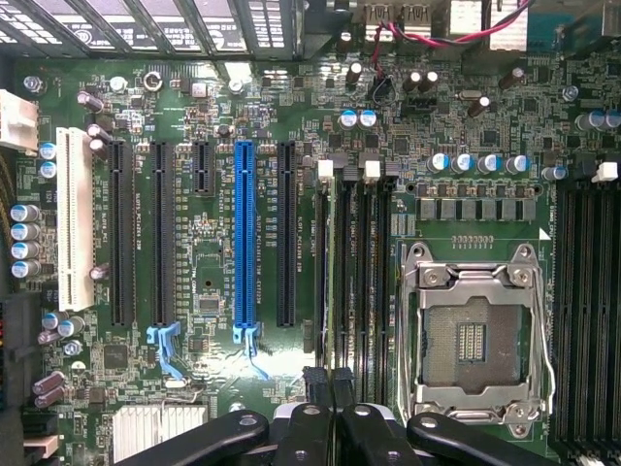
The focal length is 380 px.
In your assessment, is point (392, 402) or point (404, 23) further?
point (392, 402)

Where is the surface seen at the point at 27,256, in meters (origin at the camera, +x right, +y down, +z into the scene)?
(-0.138, 0.009, 0.185)

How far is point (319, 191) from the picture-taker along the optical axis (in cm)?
19.2

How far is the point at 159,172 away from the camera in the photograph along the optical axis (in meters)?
0.188

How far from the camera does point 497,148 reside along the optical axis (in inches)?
7.72

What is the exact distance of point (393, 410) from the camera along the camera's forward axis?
197 mm

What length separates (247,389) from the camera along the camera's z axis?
197 millimetres

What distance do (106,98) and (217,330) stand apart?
0.425 ft

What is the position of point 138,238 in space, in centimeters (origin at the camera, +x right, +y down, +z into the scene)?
(-8.7, 0.0, 19.2)

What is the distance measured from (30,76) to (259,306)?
0.530ft

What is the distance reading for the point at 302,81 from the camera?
19.2 cm

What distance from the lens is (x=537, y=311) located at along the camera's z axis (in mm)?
196

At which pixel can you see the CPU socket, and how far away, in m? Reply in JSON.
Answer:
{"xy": [472, 335], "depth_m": 0.196}

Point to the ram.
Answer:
[331, 272]

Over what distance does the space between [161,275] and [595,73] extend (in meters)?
0.246

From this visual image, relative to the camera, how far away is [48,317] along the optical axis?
18.5cm

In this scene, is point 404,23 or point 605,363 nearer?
point 404,23

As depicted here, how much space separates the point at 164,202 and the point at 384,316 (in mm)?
125
